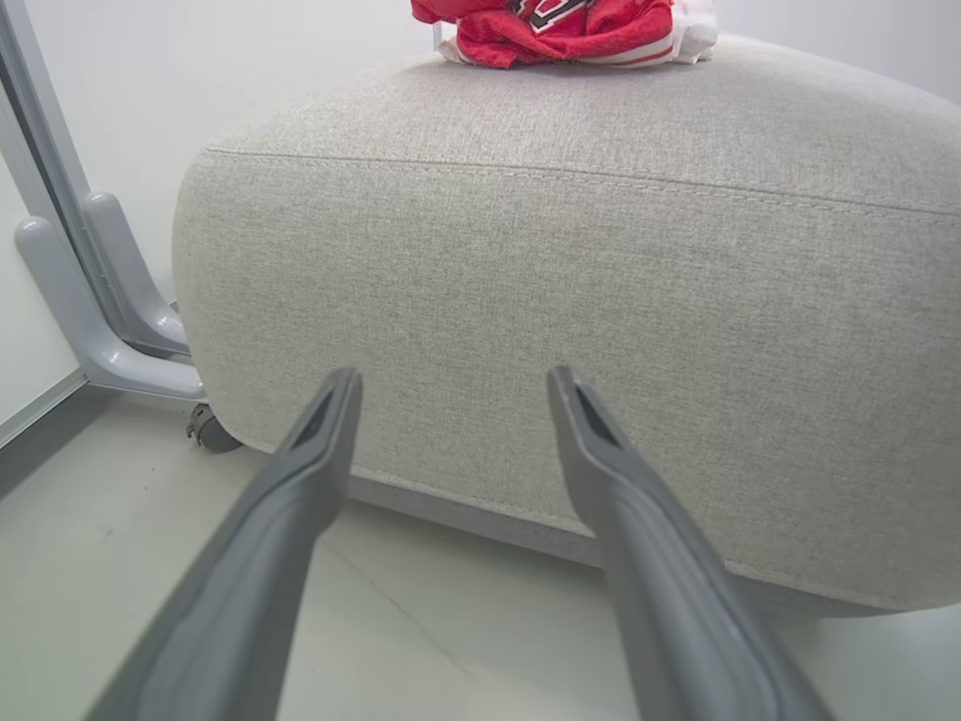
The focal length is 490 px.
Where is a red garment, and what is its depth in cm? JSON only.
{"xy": [515, 31], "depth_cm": 29.9}
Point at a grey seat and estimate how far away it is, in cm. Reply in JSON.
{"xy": [742, 231], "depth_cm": 21.0}
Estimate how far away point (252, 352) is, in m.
0.32
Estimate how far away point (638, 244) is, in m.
0.22
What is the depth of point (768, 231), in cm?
20.8
